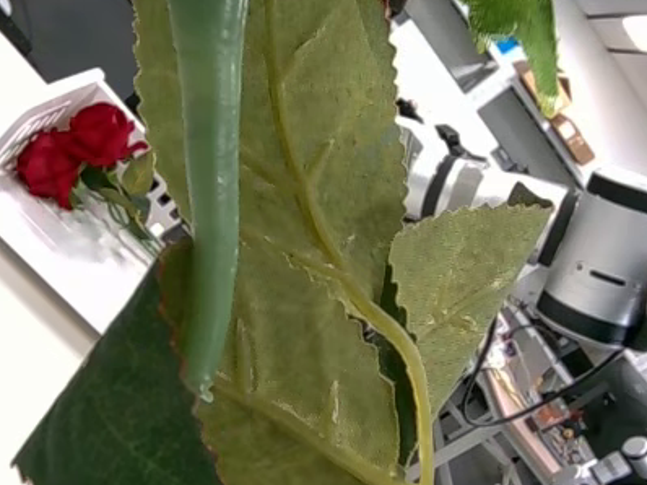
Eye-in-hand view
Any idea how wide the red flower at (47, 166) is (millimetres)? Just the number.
66

